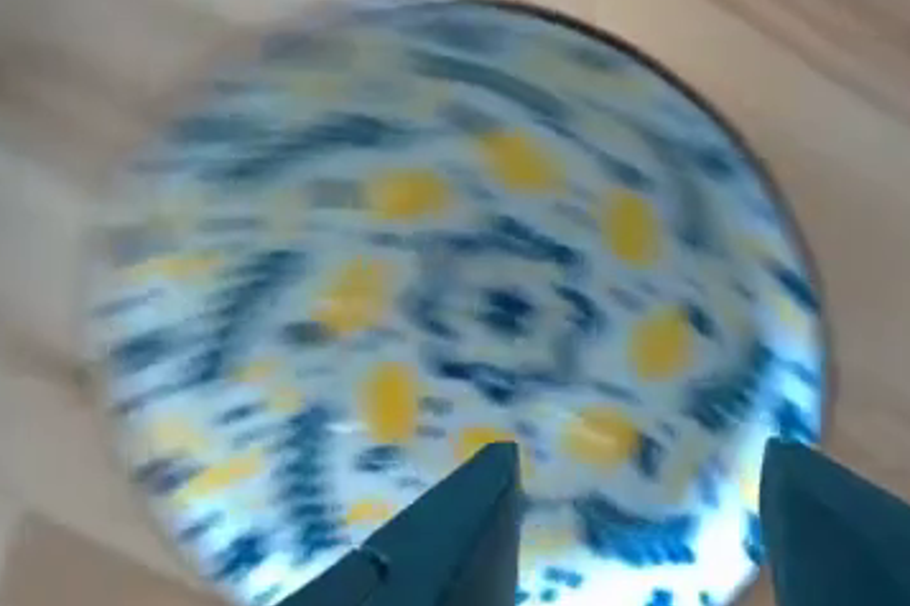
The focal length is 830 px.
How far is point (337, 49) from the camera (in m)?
0.18
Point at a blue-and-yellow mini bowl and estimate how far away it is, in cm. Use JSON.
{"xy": [467, 319], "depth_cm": 18.9}
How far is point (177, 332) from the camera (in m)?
0.20
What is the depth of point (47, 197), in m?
0.20
